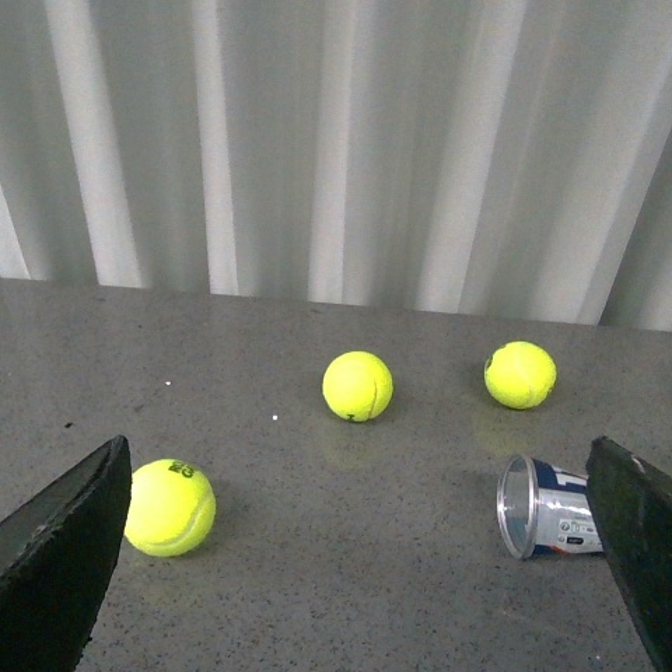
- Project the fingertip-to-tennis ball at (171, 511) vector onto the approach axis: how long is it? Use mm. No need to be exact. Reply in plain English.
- The gripper's remaining advance to be level with the tennis ball at (171, 511) is 193 mm.
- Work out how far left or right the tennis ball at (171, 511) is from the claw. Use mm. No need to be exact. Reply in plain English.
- The lateral move that lines the hand up with the tennis ball at (171, 511) is 98 mm to the left.
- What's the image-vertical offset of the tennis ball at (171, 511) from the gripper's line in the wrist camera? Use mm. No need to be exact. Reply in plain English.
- In the tool frame, the tennis ball at (171, 511)'s up/down displacement from the approach line is 217 mm down.
